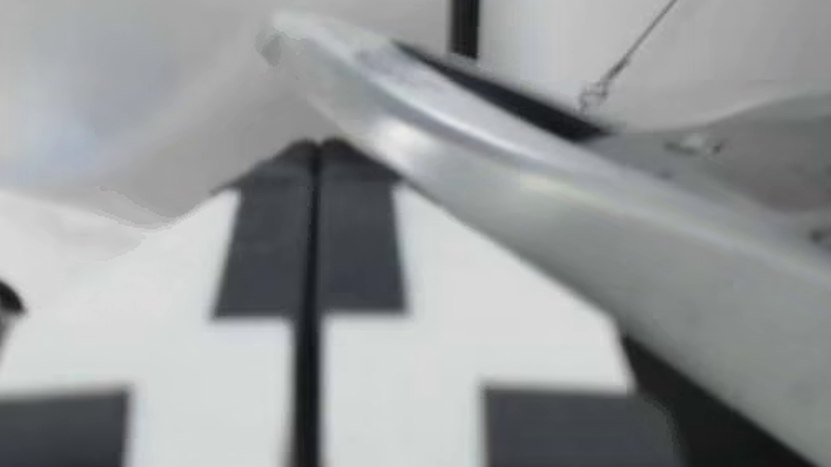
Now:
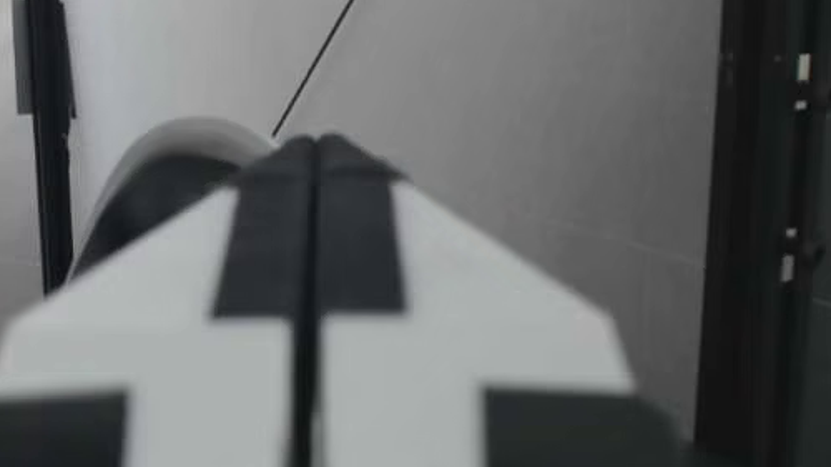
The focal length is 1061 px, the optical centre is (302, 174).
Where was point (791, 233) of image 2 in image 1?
out of view
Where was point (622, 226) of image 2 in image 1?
out of view
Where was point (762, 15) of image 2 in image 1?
out of view
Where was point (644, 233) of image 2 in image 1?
out of view
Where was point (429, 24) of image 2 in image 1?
out of view
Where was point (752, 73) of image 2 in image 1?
out of view
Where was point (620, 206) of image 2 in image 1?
out of view
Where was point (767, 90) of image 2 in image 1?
out of view
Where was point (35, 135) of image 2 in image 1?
out of view
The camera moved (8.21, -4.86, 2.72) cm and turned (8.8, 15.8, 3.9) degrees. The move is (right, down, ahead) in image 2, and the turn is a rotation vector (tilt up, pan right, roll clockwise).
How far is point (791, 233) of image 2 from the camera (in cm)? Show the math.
Same point in image 1: out of view, so can't triangulate
Depth ≈ 27.8 cm
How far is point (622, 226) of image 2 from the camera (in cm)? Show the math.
Same point in image 1: out of view, so can't triangulate
Depth ≈ 35.5 cm
